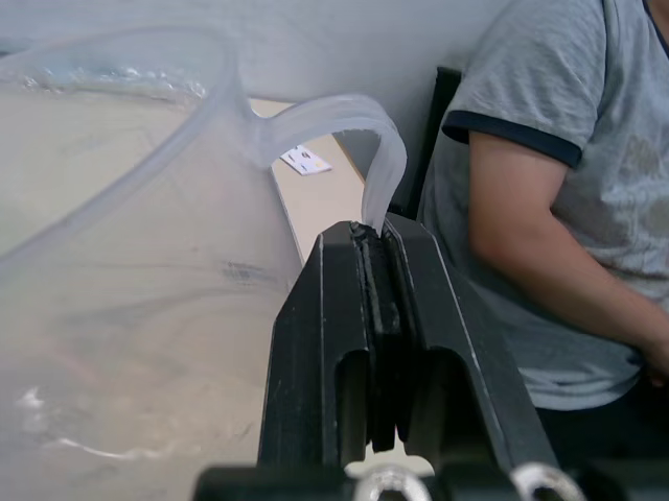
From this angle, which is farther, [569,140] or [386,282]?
[569,140]

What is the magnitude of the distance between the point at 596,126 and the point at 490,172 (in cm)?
13.6

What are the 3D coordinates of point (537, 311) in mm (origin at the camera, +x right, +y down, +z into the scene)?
(262, 83, 524)

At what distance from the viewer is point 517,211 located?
0.459m

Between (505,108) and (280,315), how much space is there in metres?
0.477

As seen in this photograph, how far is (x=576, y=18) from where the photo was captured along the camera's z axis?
45.4 cm

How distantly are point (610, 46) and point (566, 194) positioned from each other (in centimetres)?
17.0

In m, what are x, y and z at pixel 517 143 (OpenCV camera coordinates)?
(0.205, -0.116, 0.455)

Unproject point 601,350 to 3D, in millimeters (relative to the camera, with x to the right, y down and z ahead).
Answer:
(353, 136, 535)

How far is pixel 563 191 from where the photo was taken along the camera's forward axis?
50.6 centimetres

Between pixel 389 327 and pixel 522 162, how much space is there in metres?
0.456

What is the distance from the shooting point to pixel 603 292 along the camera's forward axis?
0.470 m

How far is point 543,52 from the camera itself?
0.453m

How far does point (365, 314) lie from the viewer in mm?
60

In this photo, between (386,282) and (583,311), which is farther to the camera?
(583,311)

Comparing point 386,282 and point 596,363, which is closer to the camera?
point 386,282

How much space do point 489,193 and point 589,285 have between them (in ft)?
0.510

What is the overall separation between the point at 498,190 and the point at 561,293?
0.468 ft

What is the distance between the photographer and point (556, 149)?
0.450 metres

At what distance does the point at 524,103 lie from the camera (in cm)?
45.4

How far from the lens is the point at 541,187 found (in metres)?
0.458
